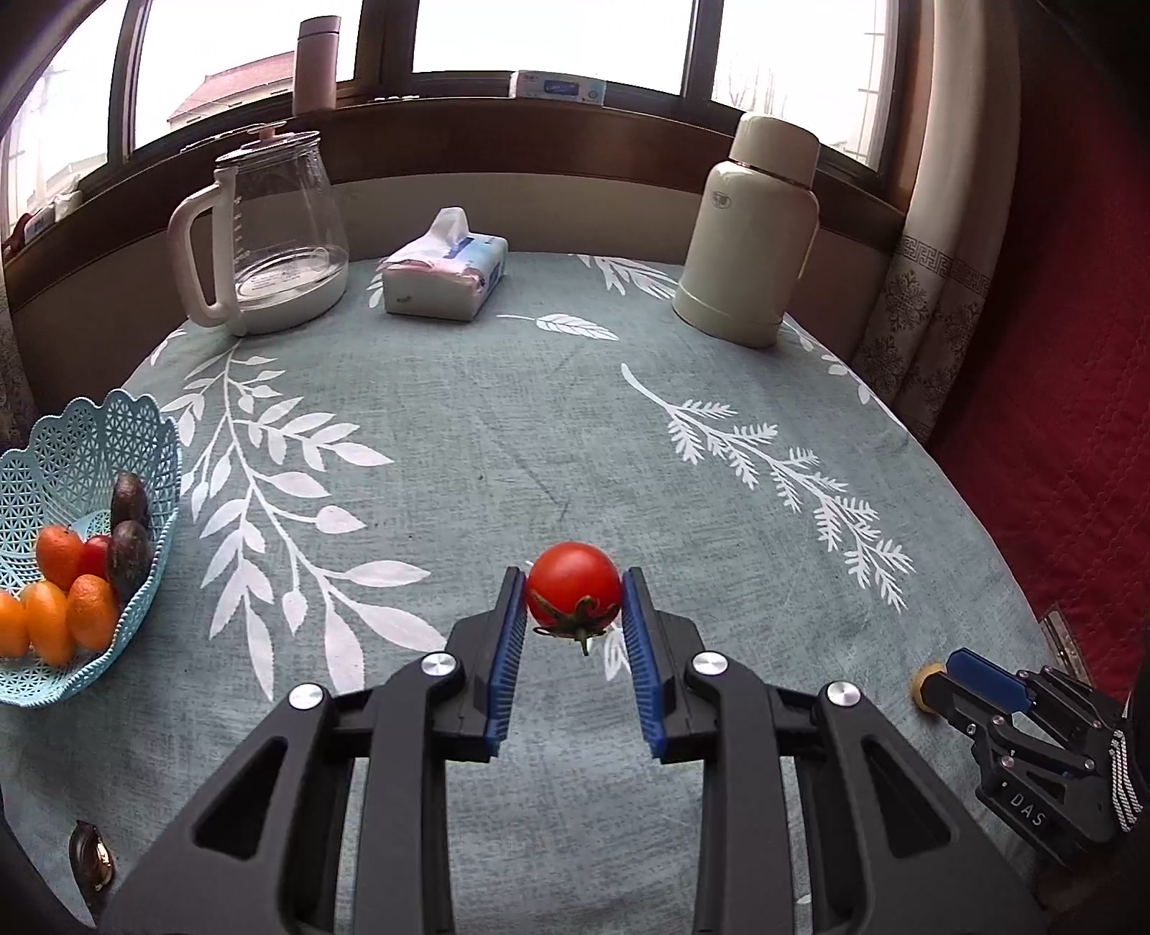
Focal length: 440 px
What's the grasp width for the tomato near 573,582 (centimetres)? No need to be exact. Best guess: 3 centimetres.
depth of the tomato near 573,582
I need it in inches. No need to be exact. 4 inches from the camera.
